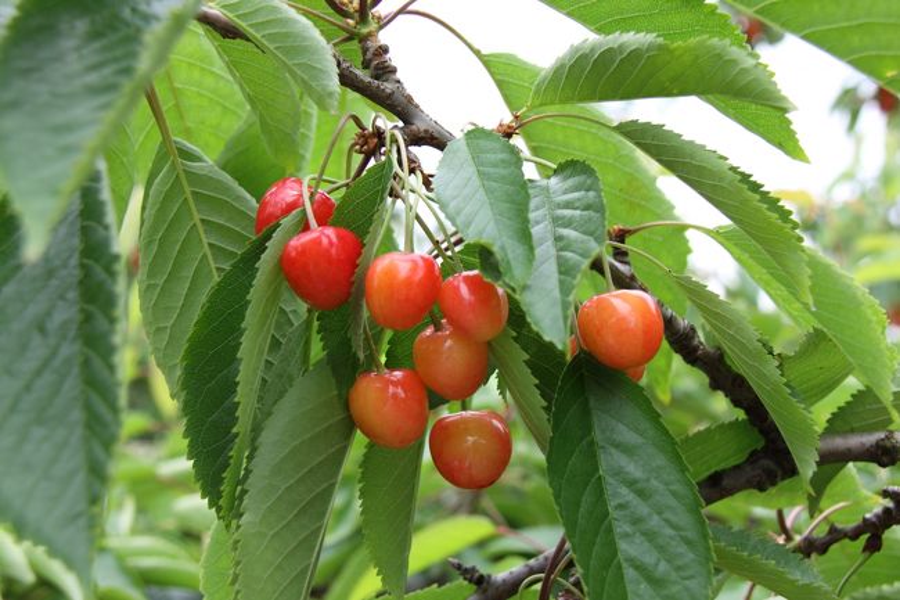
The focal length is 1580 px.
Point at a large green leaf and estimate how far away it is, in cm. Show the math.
Location: (611, 171)
Edge pixels: (500, 54), (686, 304)
Size in the image = sqrt((686 - 500)**2 + (304 - 54)**2) = 312 px
True size ~ 10.7 cm
Depth = focal length * true size / size in the image = 1580 * 10.7 / 312 = 54.2 cm
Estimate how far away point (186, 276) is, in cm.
50.1
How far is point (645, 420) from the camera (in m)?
0.41
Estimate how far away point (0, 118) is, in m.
0.31
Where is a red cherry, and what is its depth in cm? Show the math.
Location: (321, 265)
Edge pixels: (310, 305), (333, 227)
Size in the image = sqrt((333 - 310)**2 + (305 - 227)**2) = 81 px
True size ~ 2.1 cm
Depth = focal length * true size / size in the image = 1580 * 2.1 / 81 = 41.0 cm
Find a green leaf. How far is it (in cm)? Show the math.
Location: (215, 373)
Edge pixels: (209, 506), (254, 240)
Size in the image = sqrt((254 - 209)**2 + (506 - 240)**2) = 270 px
True size ~ 7.4 cm
Depth = focal length * true size / size in the image = 1580 * 7.4 / 270 = 43.3 cm
